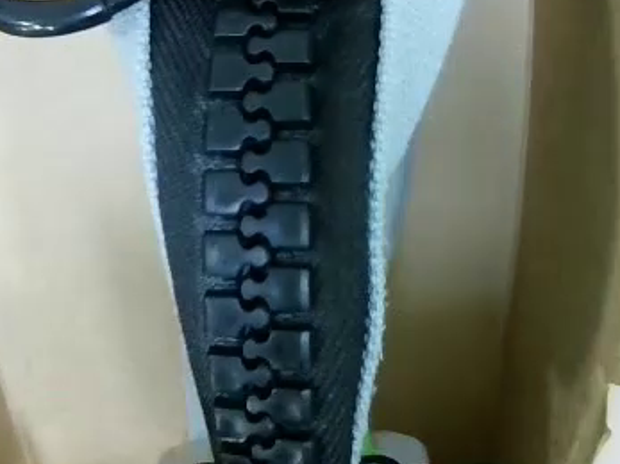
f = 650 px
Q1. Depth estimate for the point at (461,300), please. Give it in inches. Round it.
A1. approximately 8 inches

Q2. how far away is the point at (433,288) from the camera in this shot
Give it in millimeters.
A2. approximately 207 millimeters

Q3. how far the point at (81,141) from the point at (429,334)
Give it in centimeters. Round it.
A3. approximately 13 centimeters

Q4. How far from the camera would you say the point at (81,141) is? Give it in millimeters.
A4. approximately 185 millimeters

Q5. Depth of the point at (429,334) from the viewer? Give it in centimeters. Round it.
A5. approximately 21 centimeters

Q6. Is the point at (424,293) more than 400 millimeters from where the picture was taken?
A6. no

